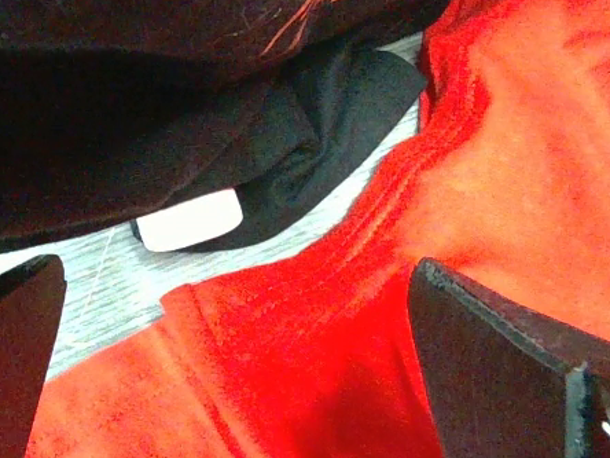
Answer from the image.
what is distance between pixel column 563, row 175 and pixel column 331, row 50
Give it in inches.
Looks like 3.3 inches.

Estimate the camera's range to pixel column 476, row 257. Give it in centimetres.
It's roughly 18.3 centimetres from the lens.

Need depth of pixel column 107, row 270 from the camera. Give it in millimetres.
Roughly 182 millimetres from the viewpoint.

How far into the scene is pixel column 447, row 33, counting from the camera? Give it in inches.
The camera is 8.6 inches from pixel column 447, row 33.

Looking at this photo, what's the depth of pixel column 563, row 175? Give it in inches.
I'd say 7.8 inches.

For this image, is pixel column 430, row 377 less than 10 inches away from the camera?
Yes

